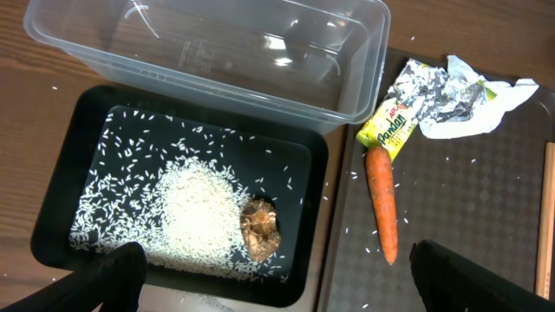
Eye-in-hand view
Along the tool axis, the black tray at x=297, y=146 sits beyond the tool tip by 24.2 centimeters.
Along the tool axis, the carrot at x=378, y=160 sits beyond the tool tip by 21.6 centimeters.
Along the tool axis, the brown tray at x=469, y=202 sits beyond the tool tip by 22.1 centimeters.
